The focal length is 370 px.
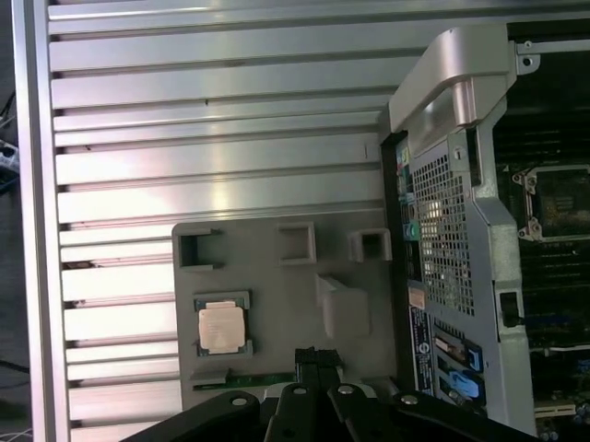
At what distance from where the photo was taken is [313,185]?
377 millimetres

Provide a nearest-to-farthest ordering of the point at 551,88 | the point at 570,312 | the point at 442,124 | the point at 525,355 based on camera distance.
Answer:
the point at 525,355, the point at 442,124, the point at 551,88, the point at 570,312

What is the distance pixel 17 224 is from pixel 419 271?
130.9cm

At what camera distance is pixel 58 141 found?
37.1 centimetres

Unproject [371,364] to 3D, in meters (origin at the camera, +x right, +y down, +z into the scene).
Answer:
(0.076, 0.139, 0.363)

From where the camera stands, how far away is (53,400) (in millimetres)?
360

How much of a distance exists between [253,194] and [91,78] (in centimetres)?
20.8

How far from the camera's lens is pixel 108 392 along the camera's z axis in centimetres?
36.4

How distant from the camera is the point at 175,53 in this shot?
0.38 meters

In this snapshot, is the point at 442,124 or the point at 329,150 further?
the point at 329,150

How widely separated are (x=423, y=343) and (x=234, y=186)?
0.24 meters

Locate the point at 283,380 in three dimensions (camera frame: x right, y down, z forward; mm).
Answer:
(-11, 151, 352)

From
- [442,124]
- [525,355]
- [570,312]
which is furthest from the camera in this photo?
[570,312]

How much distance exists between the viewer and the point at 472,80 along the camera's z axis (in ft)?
0.70

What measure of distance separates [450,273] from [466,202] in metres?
0.06

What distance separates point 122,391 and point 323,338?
210 mm

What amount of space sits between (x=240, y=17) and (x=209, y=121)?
115mm

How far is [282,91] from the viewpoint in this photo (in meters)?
0.38

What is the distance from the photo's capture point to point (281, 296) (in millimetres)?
364

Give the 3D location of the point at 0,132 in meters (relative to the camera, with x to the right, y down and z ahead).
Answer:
(-0.965, -0.306, 1.181)

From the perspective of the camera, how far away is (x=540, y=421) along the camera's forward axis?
0.35m

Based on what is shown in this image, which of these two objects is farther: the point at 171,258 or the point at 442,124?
the point at 171,258
